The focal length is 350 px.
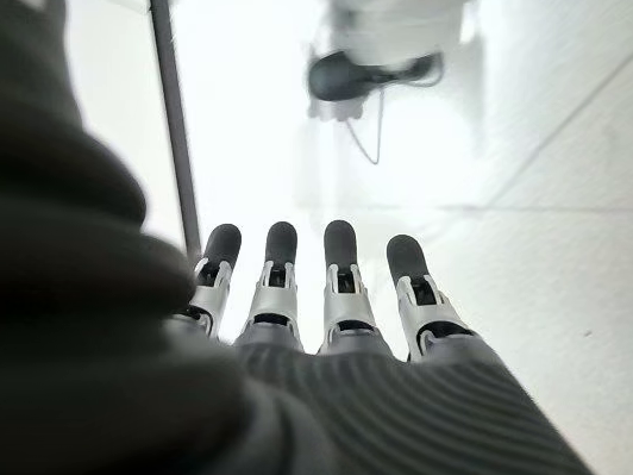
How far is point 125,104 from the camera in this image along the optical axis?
1.561 feet

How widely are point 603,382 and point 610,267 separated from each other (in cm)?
20.2

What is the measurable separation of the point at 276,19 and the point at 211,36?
110 millimetres

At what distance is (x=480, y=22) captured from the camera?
0.502 metres

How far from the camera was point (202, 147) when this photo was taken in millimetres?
606

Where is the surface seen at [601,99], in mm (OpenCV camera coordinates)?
(378, -185, 505)

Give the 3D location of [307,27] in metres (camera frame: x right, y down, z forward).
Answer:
(-0.014, -0.317, 0.533)

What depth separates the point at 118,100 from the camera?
46.5cm

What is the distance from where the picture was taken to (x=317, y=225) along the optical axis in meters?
0.617

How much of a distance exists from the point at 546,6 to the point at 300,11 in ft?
1.077

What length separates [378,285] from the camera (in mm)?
631

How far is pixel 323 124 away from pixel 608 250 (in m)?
0.461

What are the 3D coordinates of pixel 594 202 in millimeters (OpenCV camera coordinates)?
(394, -49, 543)

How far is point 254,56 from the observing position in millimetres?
554

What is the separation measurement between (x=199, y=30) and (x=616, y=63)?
592 mm

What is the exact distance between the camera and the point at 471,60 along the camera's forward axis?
1.695ft

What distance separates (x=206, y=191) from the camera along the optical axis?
0.629 metres

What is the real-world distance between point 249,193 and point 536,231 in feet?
1.500
